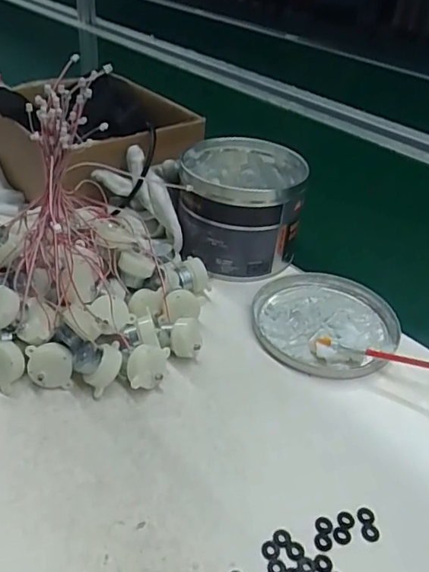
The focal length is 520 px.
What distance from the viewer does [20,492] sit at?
33.1cm

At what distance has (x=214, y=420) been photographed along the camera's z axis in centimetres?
38.9

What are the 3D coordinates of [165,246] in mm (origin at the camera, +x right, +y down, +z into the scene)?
(-48, -38, 504)

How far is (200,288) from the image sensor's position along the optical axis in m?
0.49

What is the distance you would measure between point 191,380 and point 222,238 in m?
0.15

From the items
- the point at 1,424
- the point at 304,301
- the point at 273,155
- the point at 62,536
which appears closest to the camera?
the point at 62,536

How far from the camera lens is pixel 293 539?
31.4 centimetres

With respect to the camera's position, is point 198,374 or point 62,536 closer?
point 62,536

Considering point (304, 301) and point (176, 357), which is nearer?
point (176, 357)

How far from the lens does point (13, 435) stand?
0.36 metres

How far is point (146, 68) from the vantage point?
124.4 cm

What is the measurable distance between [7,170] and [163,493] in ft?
1.48

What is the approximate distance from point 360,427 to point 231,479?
0.11m

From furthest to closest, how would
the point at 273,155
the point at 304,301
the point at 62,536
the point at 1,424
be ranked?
the point at 273,155 > the point at 304,301 > the point at 1,424 > the point at 62,536

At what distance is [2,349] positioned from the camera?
383 mm

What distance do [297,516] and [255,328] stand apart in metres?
0.17

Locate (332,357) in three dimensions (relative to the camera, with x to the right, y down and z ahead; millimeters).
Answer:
(97, 59, 430)

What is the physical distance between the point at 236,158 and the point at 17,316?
0.30 metres

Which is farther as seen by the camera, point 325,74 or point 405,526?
point 325,74

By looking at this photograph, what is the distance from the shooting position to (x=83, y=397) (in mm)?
389

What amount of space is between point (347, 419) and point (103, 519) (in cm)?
19.0

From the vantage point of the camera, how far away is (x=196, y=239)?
0.51 meters

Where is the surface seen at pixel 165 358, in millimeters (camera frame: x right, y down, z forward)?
(-38, 56, 404)
